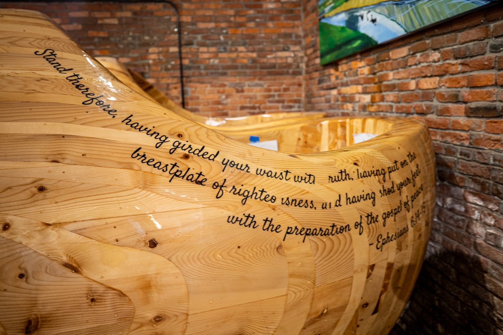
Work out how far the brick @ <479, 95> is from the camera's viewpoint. 1.65 metres
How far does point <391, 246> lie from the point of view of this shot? 1.31 metres
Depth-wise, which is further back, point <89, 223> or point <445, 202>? point <445, 202>
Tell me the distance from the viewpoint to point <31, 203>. 1.04 metres
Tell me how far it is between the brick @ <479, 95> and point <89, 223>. 1.64 metres
